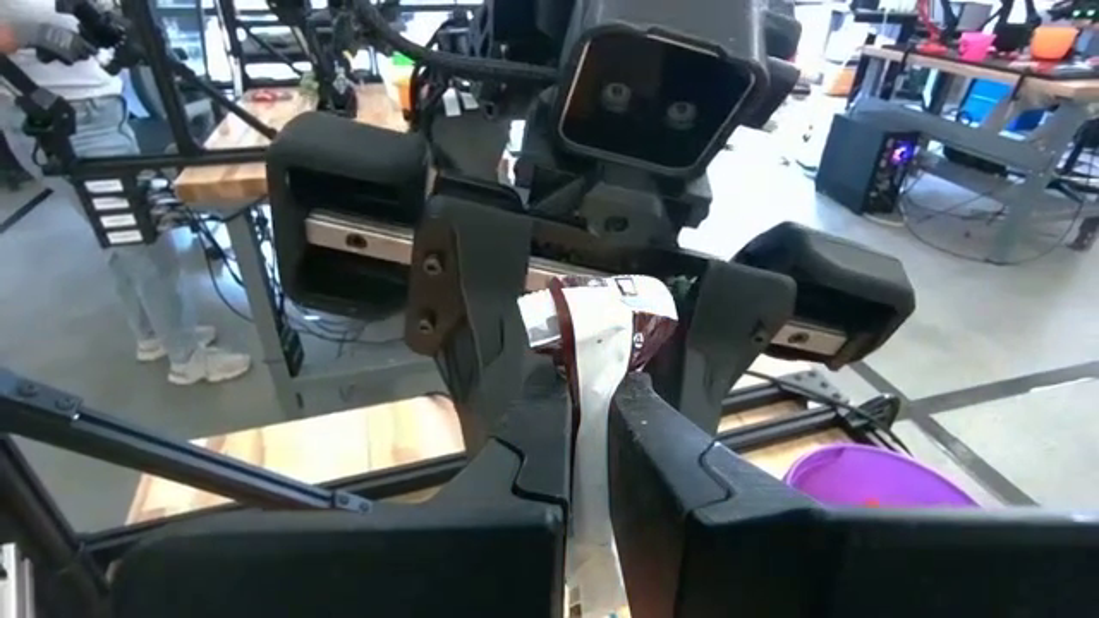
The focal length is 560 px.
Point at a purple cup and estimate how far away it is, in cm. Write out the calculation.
Pixel: (849, 474)
Edges: (787, 472), (945, 478)
Span in the image = sqrt((945 - 787)**2 + (478 - 472)**2) = 158 px
Actual span ~ 11.9 cm
Depth = focal length * actual span / span in the image = 560 * 11.9 / 158 = 42.2 cm
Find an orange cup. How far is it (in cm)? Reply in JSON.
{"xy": [1055, 36], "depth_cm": 273.9}
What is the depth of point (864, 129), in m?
3.383
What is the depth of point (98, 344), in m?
2.093
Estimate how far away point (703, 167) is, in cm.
16.3
